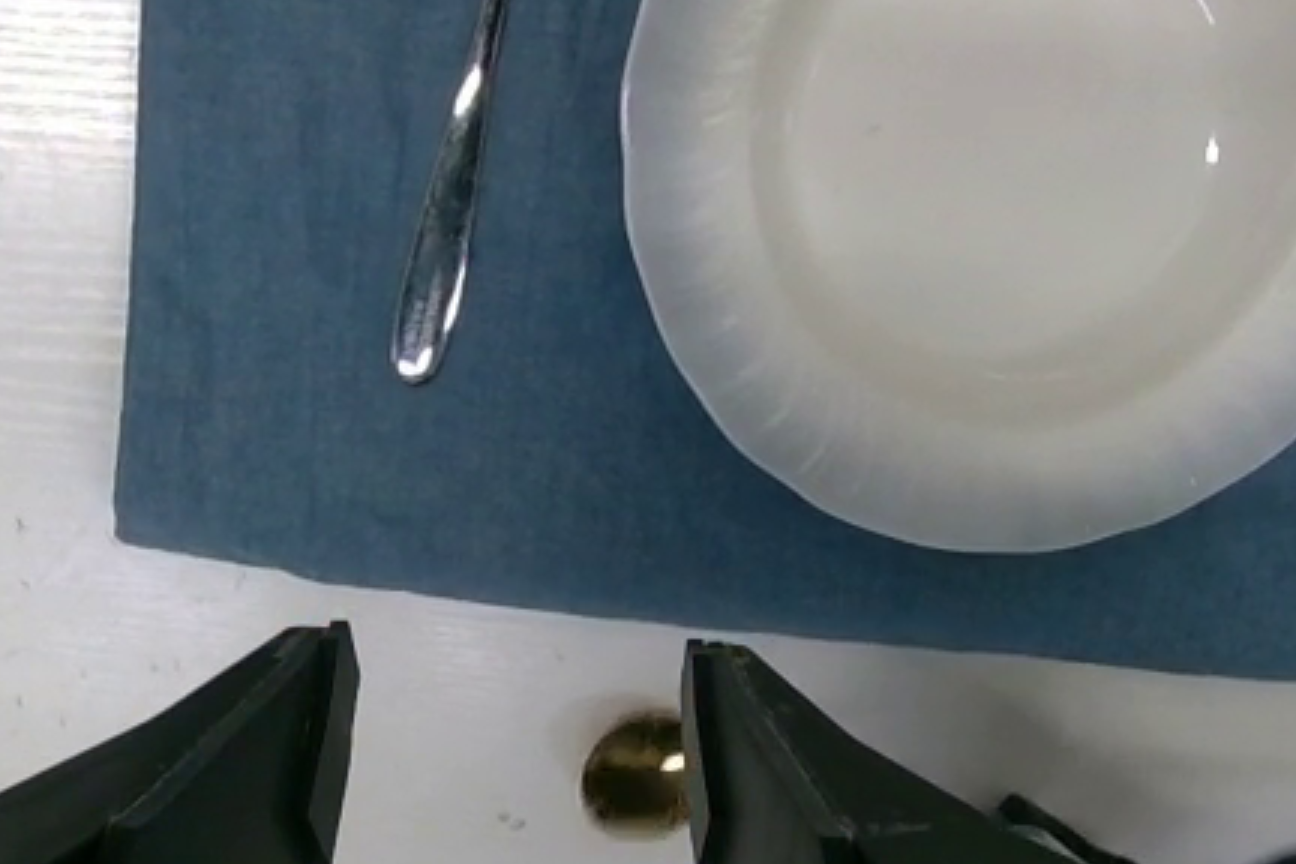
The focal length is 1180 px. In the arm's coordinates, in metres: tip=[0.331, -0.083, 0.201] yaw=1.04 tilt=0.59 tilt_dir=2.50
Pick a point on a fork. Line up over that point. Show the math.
Fork: at (442, 271)
Spot straight below the gripper: (490, 392)
Gap right in the image: about -0.012 m
Gap up in the image: about 0.032 m
Image right, in the arm's axes = (cos(yaw), sin(yaw)) = (cos(1.04), sin(1.04)) = (0.506, 0.862)
Image up, in the arm's axes = (-sin(yaw), cos(yaw)) = (-0.862, 0.506)
Move = gap right * image right + gap up * image up = -0.012 * (0.506, 0.862) + 0.032 * (-0.862, 0.506) = (-0.034, 0.006) m
New position = tip + move = (0.331, -0.083) + (-0.034, 0.006) = (0.297, -0.077) m
Length of the move = sqrt((-0.034)^2 + 0.006^2) = 0.035 m
Lined up before moving (within 0.02 m)? 0.035 >= 0.02, so no
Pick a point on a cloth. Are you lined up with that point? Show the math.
Cloth: at (553, 475)
Spot straight below the gripper: (490, 392)
Gap right in the image: about 0.017 m
Gap up in the image: about -0.023 m
Image right, in the arm's axes = (cos(yaw), sin(yaw)) = (cos(1.04), sin(1.04)) = (0.506, 0.862)
Image up, in the arm's axes = (-sin(yaw), cos(yaw)) = (-0.862, 0.506)
Move = gap right * image right + gap up * image up = 0.017 * (0.506, 0.862) + (-0.023) * (-0.862, 0.506) = (0.028, 0.003) m
New position = tip + move = (0.331, -0.083) + (0.028, 0.003) = (0.359, -0.080) m
Length of the move = sqrt(0.028^2 + 0.003^2) = 0.028 m
Lined up (within 0.02 m)? 0.028 >= 0.02, so no
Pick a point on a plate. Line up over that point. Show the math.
Plate: at (1054, 121)
Spot straight below the gripper: (490, 392)
Gap right in the image: about 0.148 m
Gap up in the image: about 0.072 m
Image right, in the arm's axes = (cos(yaw), sin(yaw)) = (cos(1.04), sin(1.04)) = (0.506, 0.862)
Image up, in the arm's axes = (-sin(yaw), cos(yaw)) = (-0.862, 0.506)
Move = gap right * image right + gap up * image up = 0.148 * (0.506, 0.862) + 0.072 * (-0.862, 0.506) = (0.013, 0.164) m
New position = tip + move = (0.331, -0.083) + (0.013, 0.164) = (0.344, 0.081) m
Length of the move = sqrt(0.013^2 + 0.164^2) = 0.165 m
Lined up before moving (within 0.02 m)? 0.165 >= 0.02, so no
